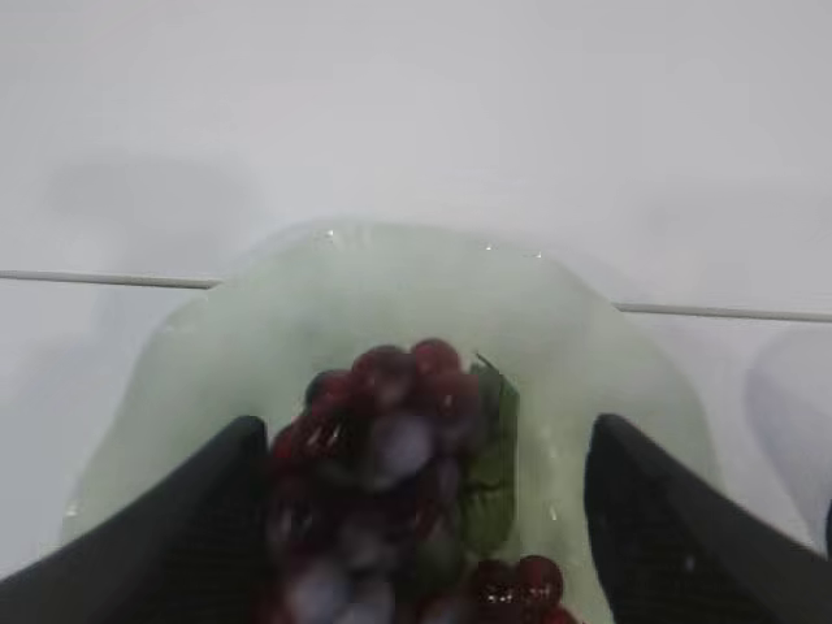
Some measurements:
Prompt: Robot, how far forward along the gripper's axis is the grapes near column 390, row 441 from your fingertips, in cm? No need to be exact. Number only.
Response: 5

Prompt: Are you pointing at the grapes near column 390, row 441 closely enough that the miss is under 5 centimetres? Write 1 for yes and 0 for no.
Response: 1

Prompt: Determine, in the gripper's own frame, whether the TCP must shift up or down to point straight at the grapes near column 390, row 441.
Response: down

